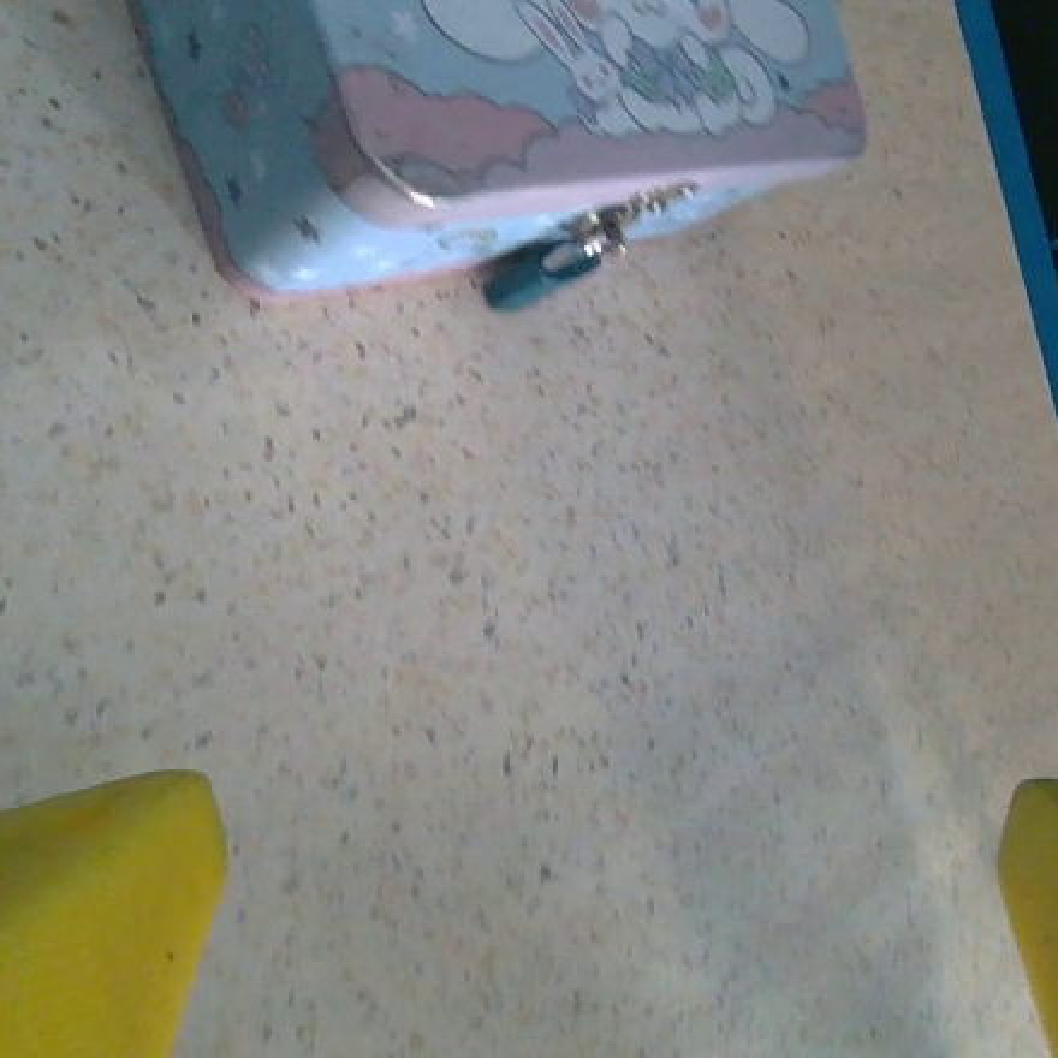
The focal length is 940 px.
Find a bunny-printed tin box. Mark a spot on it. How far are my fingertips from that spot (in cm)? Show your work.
Where the fingertips would meet: pixel (608, 823), depth ≈ 9.3 cm
Bunny-printed tin box: pixel (412, 90), depth ≈ 16.9 cm
Ahead = object depth - fingertip depth = 16.9 - 9.3 = 7.6 cm
Right of the fingertips ≈ -3.5 cm
Down from the fingertips ≈ -10.5 cm
Straight-line distance = sqrt(ahead^2 + right^2 + down^2) = sqrt(7.6^2 + (-3.5)^2 + (-10.5)^2) = 13.4 cm
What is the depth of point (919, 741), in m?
0.379
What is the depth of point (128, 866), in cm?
7.7
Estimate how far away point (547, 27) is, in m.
0.194
